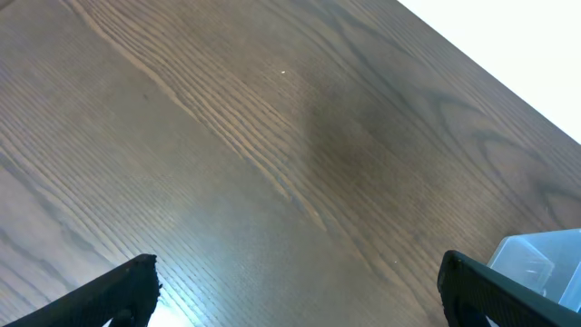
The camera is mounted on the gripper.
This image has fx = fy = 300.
measured depth of pixel (297,246) ... 36.2 centimetres
camera range to pixel (488,204) ... 40.6 centimetres
pixel (532,282) distance to camera ... 38.4 centimetres
